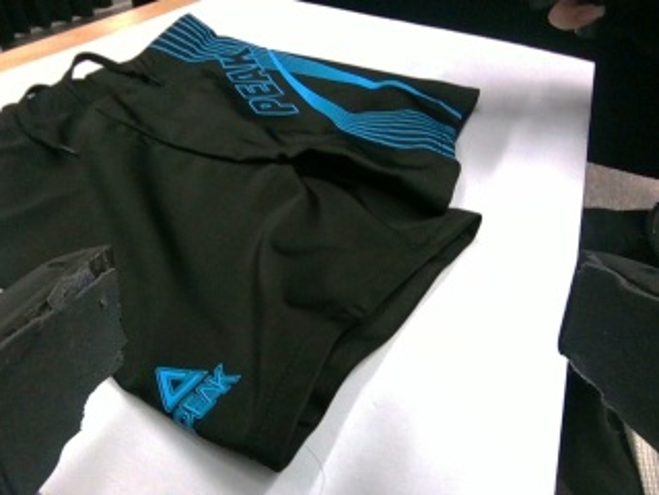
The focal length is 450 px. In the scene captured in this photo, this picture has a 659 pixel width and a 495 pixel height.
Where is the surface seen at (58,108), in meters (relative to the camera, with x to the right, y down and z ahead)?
(-0.203, -0.104, 0.320)

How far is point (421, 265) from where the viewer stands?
0.25m

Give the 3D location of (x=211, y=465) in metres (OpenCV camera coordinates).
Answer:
(-0.046, 0.084, 0.169)

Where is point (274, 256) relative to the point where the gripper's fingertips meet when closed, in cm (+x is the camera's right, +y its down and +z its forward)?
(-3.0, -0.3, 11.2)

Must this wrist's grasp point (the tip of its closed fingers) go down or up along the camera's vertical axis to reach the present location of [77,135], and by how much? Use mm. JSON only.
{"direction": "up", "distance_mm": 88}

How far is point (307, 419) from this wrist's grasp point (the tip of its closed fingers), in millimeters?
93

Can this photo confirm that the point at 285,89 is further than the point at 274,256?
Yes

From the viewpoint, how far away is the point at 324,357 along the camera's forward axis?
0.18m

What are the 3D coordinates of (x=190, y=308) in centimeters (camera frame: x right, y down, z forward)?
(-6.7, 2.9, 21.2)

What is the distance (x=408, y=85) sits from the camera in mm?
417

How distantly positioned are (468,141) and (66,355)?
360mm

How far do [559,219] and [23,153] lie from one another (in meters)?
0.36

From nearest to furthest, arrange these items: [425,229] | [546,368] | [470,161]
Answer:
[546,368] < [425,229] < [470,161]

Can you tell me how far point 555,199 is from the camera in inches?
12.78

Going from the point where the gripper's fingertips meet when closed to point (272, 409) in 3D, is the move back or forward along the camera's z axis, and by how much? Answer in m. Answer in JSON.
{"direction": "forward", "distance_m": 0.051}

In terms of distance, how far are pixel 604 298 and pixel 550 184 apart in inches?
11.19

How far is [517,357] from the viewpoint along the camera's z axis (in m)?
0.22

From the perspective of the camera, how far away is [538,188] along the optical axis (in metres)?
0.33

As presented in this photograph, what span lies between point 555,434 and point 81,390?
0.621ft

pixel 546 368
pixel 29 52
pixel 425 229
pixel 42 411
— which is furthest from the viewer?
pixel 29 52

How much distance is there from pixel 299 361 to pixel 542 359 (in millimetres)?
123

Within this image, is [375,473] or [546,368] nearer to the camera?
[375,473]

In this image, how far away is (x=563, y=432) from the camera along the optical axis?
0.20m

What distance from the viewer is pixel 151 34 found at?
513 mm

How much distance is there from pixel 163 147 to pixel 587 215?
349 millimetres

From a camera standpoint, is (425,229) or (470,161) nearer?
(425,229)

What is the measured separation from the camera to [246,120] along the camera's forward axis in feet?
1.15
